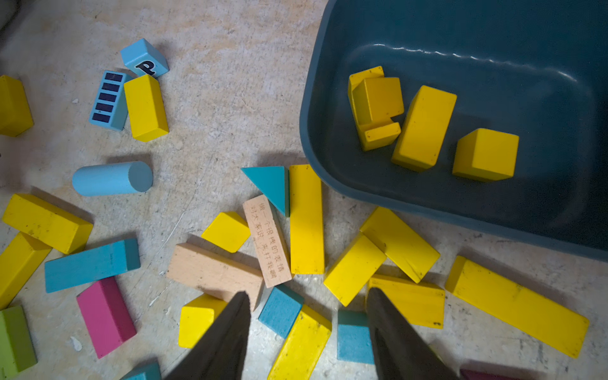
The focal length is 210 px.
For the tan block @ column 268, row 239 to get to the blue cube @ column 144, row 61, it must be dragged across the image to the left.
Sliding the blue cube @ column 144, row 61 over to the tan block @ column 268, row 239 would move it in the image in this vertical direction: down.
